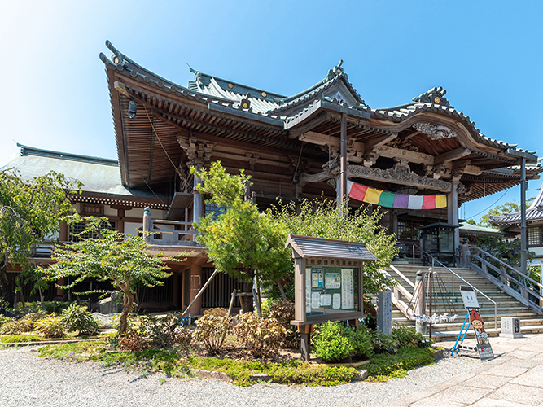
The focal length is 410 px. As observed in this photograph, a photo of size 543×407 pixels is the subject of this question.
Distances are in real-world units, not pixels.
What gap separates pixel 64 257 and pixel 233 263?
11.3ft

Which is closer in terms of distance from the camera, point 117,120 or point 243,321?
point 243,321

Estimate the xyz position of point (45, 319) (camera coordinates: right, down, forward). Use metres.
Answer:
(-5.62, 2.88, 10.19)

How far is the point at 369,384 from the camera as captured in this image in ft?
20.1

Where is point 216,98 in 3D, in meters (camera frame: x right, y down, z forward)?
(-1.67, -3.18, 12.32)

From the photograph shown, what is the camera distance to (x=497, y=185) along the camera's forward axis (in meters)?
20.5

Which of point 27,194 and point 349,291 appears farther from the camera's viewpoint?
point 27,194

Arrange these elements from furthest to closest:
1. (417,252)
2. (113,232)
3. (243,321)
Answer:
1. (417,252)
2. (113,232)
3. (243,321)

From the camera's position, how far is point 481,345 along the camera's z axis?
7890 millimetres

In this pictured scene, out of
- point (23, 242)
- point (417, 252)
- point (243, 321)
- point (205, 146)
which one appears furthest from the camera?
point (417, 252)

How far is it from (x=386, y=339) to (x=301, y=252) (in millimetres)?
2702

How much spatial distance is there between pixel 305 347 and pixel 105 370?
11.0ft

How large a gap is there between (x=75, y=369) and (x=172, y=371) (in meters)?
1.74

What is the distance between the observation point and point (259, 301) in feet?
27.8

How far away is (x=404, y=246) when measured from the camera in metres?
17.9

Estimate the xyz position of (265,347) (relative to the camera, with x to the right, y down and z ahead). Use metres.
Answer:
(-0.10, 2.47, 6.98)

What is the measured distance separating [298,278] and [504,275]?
34.6 ft

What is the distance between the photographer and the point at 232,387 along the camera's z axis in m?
5.90

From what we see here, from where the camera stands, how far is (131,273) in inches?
317

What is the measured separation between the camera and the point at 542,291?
1299cm

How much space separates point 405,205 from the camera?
15.3 metres

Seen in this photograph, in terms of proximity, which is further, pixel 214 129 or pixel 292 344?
pixel 214 129

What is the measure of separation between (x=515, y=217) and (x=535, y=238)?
1.93 metres
